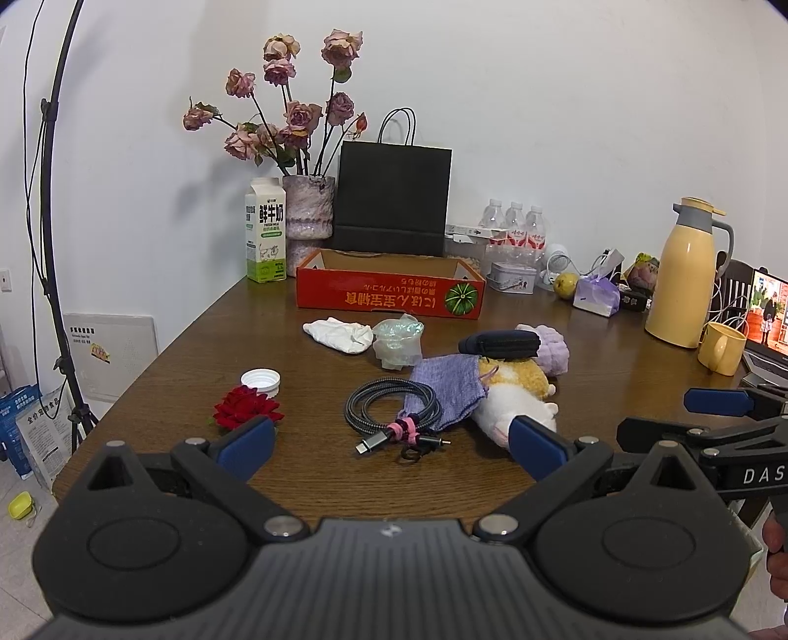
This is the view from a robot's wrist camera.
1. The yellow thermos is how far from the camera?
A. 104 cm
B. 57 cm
B.
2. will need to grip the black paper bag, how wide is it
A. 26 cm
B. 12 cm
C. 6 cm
A.
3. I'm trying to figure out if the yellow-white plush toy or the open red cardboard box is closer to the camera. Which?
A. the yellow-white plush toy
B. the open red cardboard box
A.
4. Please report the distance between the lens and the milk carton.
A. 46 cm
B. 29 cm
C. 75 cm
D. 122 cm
C.
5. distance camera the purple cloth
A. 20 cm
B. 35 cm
B.
